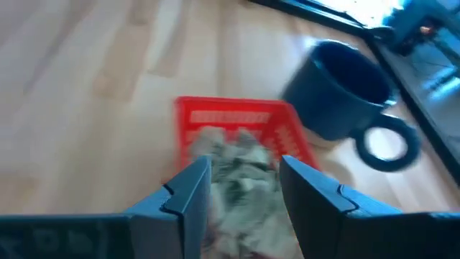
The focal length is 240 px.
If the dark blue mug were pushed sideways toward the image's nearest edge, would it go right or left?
Right
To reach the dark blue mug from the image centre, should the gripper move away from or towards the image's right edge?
Towards
